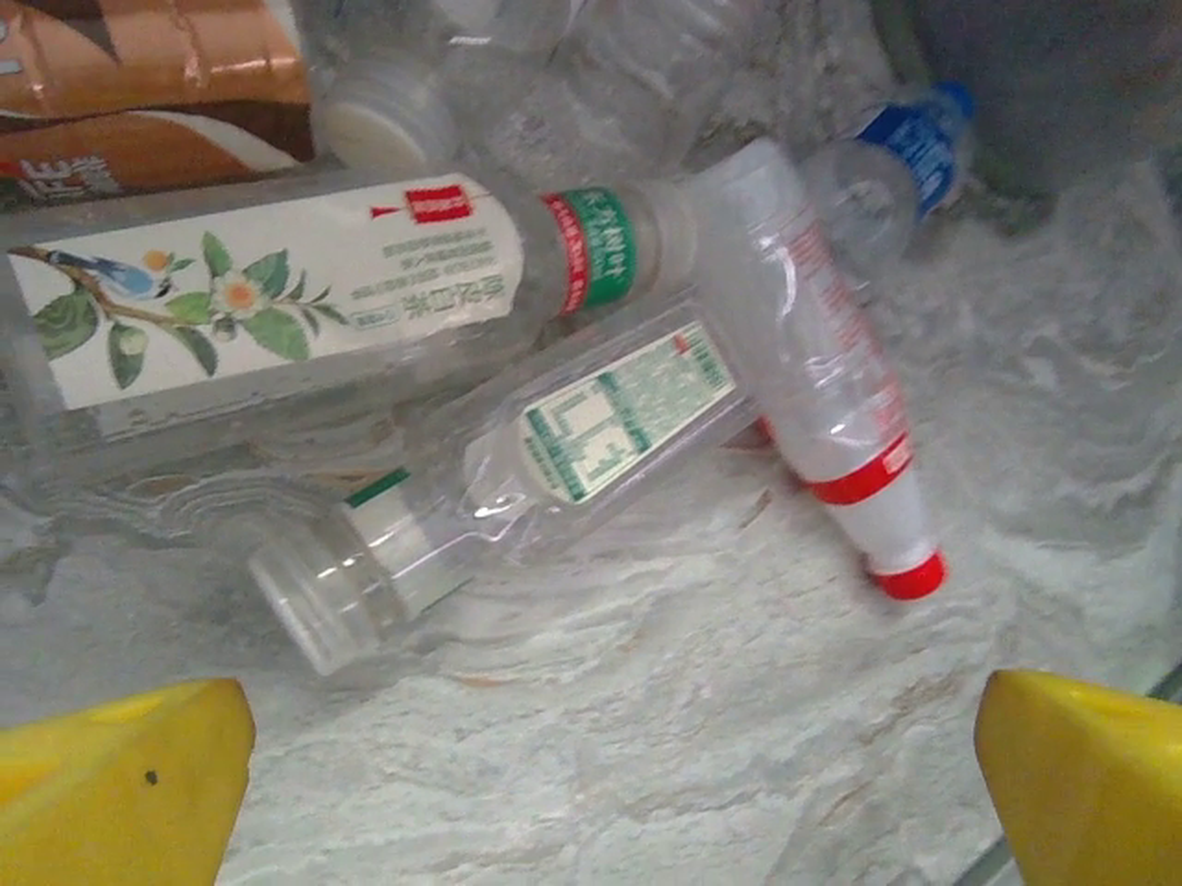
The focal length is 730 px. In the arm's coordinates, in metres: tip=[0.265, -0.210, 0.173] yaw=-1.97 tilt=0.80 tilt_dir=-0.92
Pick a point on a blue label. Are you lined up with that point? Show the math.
Blue label: at (905, 130)
Spot straight below the gripper: (382, 650)
Error right in the picture ~ 0.199 m
Error up in the picture ~ 0.218 m
Picture right, in the arm's axes = (cos(yaw), sin(yaw)) = (cos(-1.97), sin(-1.97)) = (-0.389, -0.921)
Picture up, in the arm's axes = (-sin(yaw), cos(yaw)) = (0.921, -0.389)
Move = error right * picture right + error up * picture up = 0.199 * (-0.389, -0.921) + 0.218 * (0.921, -0.389) = (0.123, -0.268) m
Target = tip + move = (0.265, -0.210) + (0.123, -0.268) = (0.388, -0.478) m
Distance to move = sqrt(0.123**2 + (-0.268)**2) = 0.295 m
Lined up (within 0.02 m)? 0.295 >= 0.02, so no
